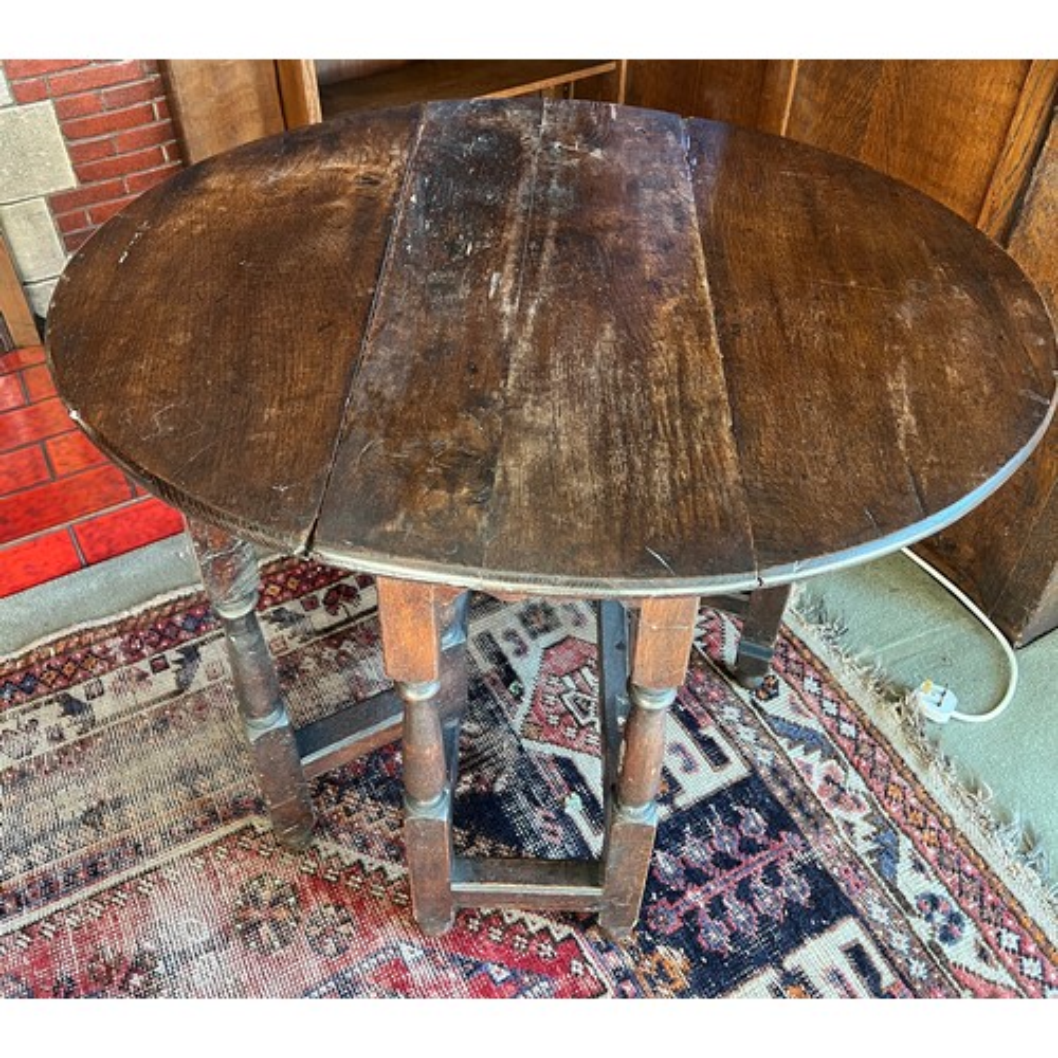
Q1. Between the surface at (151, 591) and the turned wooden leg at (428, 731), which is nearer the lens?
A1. The turned wooden leg at (428, 731).

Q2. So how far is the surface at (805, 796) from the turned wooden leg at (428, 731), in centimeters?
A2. Approx. 83 centimeters.

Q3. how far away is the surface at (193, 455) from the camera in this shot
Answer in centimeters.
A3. Approx. 200 centimeters.

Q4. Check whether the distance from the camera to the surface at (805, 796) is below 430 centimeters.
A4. Yes.

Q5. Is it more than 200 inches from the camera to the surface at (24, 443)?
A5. No.

